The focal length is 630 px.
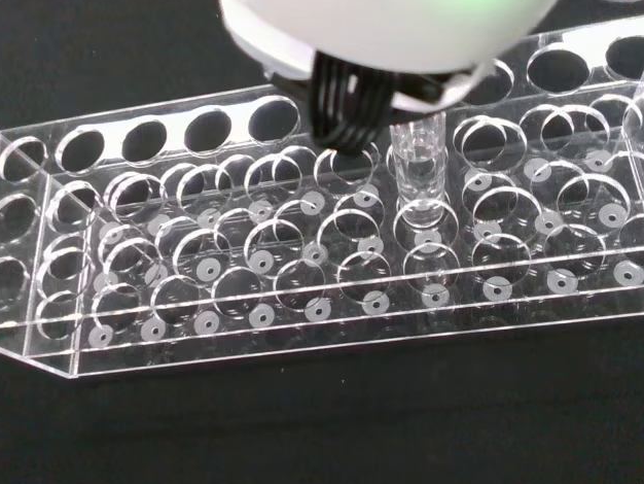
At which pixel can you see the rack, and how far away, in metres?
[250,272], 0.265 metres

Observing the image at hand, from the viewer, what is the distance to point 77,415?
0.27 meters

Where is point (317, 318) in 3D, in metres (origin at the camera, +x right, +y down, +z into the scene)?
(-0.002, 0.032, 0.258)

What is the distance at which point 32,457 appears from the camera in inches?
10.29

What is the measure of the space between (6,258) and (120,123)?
0.212 ft

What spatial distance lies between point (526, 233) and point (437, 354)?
60 mm

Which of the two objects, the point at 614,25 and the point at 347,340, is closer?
the point at 614,25

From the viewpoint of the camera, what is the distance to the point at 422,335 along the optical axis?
24.9cm

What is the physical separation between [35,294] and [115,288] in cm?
3.6

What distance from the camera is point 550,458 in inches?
8.80

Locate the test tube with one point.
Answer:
[419,178]

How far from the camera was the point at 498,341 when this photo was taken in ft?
0.80

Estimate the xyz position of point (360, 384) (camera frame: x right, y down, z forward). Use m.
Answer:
(0.015, 0.056, 0.247)

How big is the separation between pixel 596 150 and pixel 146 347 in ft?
0.67

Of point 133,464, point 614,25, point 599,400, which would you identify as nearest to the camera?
point 614,25

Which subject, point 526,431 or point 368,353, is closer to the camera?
point 526,431

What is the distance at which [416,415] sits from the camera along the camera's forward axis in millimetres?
238

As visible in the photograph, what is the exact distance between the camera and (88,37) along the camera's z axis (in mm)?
352

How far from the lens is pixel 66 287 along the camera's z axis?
268 mm
